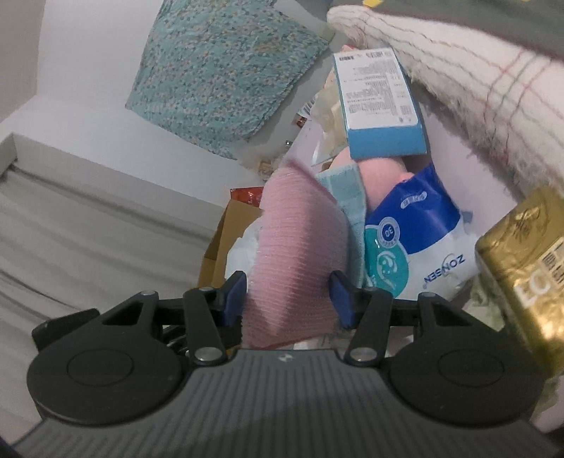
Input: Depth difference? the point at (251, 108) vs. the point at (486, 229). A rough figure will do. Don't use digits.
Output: one hundred sixty-eight centimetres
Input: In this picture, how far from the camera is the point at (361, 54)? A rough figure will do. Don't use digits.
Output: twenty-two centimetres
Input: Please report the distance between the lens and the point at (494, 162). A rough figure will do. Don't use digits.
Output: fourteen centimetres
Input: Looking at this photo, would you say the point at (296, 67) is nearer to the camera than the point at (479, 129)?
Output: no
